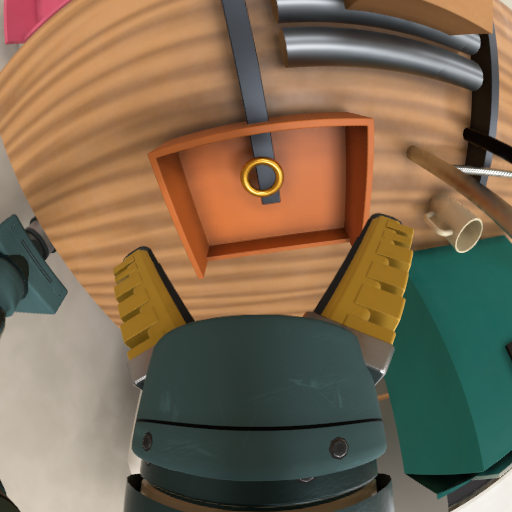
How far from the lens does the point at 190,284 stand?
0.52 meters

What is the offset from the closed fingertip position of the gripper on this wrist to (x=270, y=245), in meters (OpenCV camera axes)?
(0.024, -0.016, 0.280)

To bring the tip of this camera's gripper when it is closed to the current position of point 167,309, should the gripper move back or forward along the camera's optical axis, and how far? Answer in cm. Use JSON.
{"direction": "back", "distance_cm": 4.3}

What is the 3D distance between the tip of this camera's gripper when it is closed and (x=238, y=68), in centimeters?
23.8

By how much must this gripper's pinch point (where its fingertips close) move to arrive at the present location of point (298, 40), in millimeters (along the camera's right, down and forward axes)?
(48, -249, 57)

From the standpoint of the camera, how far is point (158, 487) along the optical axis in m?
0.02

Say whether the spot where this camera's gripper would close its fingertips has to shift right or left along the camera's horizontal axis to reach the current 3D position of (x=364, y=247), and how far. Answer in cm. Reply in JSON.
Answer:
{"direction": "right", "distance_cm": 4.2}

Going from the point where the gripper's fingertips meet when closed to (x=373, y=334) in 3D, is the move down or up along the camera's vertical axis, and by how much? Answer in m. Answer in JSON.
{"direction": "down", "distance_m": 0.024}

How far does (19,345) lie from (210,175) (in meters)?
1.40

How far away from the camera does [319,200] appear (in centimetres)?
36.9

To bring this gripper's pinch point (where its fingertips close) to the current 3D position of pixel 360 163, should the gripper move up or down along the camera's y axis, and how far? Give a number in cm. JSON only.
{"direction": "up", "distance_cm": 12.3}

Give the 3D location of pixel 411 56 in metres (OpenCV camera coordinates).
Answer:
(0.207, -0.265, 0.163)

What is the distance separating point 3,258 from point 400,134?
90.5cm

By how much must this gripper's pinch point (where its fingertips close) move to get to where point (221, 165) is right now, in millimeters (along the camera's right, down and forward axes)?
(-55, -139, 212)

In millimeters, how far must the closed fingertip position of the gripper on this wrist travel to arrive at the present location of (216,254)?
296

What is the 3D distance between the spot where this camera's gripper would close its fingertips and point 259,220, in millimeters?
283

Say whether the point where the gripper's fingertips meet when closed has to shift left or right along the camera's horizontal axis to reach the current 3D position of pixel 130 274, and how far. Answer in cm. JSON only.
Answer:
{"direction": "left", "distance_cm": 6.0}

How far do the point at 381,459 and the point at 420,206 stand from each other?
1.29 m

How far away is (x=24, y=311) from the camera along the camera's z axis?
0.47 meters

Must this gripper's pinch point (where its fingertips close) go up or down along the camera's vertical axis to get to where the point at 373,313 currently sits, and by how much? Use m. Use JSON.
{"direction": "down", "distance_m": 0.019}
